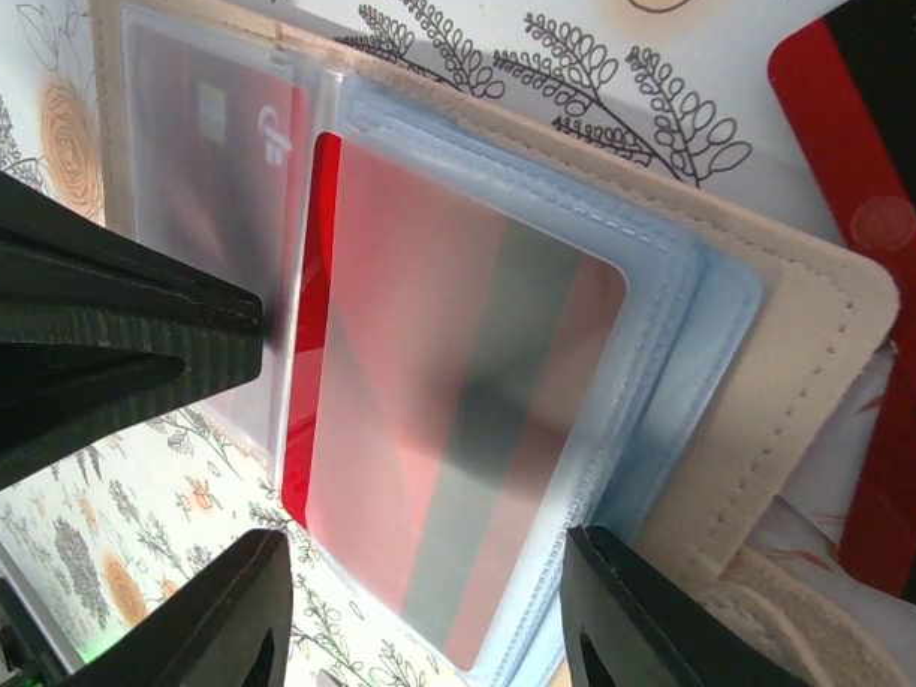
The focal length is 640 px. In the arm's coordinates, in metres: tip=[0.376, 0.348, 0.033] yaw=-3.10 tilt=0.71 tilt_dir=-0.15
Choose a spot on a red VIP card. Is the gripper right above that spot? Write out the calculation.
Red VIP card: at (915, 77)
Going straight down, the gripper lands at: (484, 524)
Error right in the picture ≈ 0.045 m
Error up in the picture ≈ 0.065 m
Picture right, in the arm's axes = (cos(yaw), sin(yaw)) = (cos(-3.10), sin(-3.10)) = (-0.999, -0.042)
Picture up, in the arm's axes = (-sin(yaw), cos(yaw)) = (0.042, -0.999)
Move = error right × picture right + error up × picture up = 0.045 × (-0.999, -0.042) + 0.065 × (0.042, -0.999) = (-0.042, -0.067) m
Target = tip + move = (0.376, 0.348) + (-0.042, -0.067) = (0.334, 0.281) m
Distance to move = √((-0.042)² + (-0.067)²) = 0.079 m
Lined up (within 0.02 m)? 0.079 ≥ 0.02, so no
